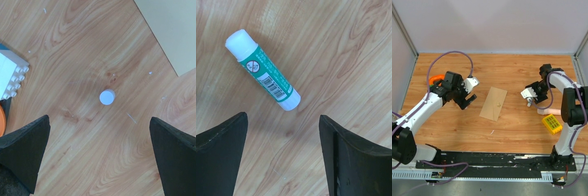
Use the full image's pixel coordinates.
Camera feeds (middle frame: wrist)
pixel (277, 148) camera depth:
0.205 meters
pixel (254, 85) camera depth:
0.154 meters
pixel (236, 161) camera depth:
0.122 meters
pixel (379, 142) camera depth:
0.247 meters
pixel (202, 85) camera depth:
0.143 meters
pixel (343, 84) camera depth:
0.177 meters
